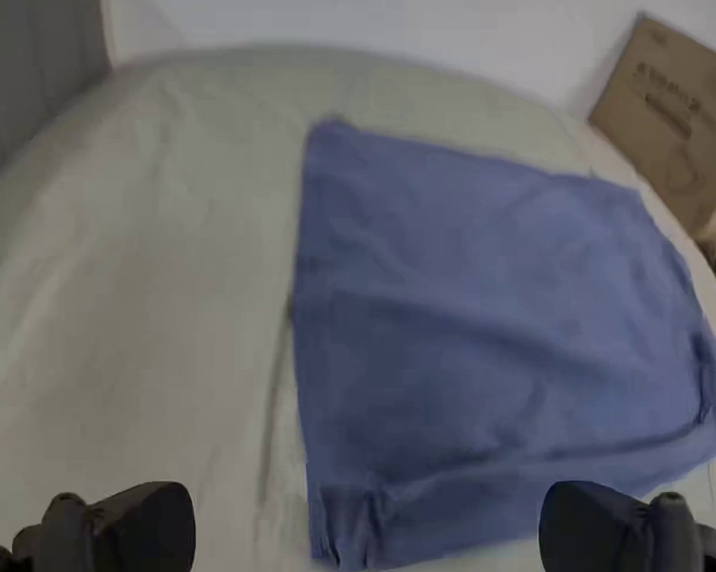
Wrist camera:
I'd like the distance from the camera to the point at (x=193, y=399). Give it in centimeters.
About 18.3 cm.
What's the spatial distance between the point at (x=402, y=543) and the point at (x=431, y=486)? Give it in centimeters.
Around 3.9 cm.
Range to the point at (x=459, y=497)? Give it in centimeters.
I'd estimate 16.9 cm.
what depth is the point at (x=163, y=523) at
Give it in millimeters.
About 57 mm.
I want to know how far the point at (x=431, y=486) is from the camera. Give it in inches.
6.8 in, roughly.
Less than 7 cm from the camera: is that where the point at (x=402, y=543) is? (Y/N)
N
